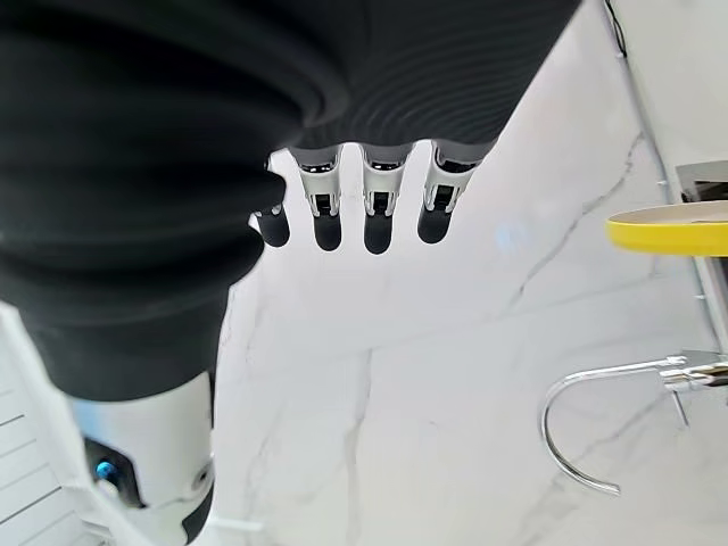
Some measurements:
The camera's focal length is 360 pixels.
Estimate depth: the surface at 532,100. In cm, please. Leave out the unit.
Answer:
58.6
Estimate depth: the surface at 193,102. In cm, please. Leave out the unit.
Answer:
4.9
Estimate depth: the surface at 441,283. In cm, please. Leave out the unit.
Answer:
72.2
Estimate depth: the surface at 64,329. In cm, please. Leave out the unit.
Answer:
5.6
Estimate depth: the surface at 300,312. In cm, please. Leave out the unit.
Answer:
91.6
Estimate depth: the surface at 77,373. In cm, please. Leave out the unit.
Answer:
6.1
